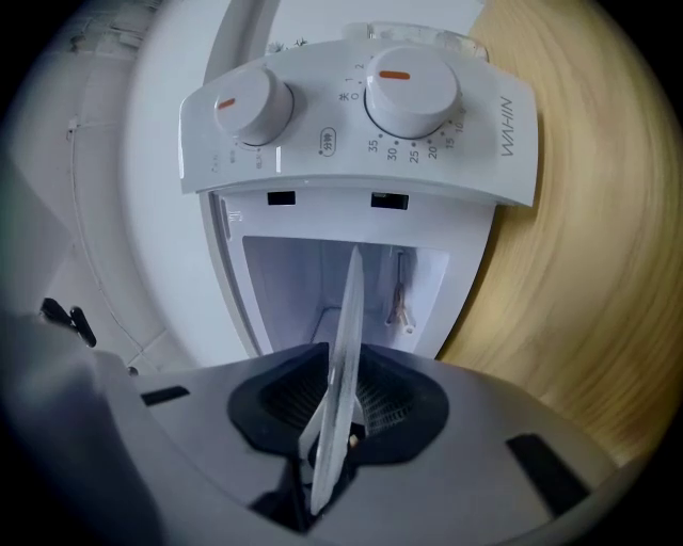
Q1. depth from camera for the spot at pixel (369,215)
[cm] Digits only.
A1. 10.6

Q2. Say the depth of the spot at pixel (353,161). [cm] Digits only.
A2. 6.7

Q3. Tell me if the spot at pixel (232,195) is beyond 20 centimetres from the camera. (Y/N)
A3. N.

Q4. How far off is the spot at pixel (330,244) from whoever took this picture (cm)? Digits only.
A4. 39.7

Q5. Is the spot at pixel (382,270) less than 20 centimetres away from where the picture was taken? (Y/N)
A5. N.

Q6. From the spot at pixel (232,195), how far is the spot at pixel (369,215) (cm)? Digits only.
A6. 11.5

